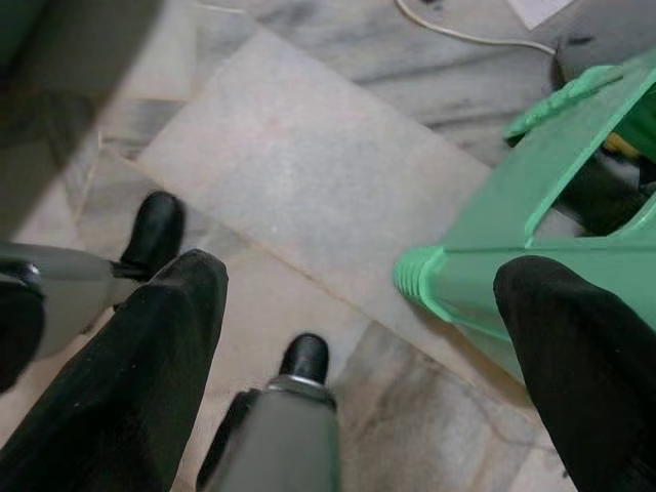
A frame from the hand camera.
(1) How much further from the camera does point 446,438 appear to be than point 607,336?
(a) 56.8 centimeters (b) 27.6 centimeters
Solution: a
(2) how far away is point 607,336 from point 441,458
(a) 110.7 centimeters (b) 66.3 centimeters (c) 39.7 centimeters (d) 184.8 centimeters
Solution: b
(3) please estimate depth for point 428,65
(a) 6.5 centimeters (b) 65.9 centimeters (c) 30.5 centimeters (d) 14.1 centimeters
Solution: b
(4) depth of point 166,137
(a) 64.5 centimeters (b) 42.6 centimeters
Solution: a
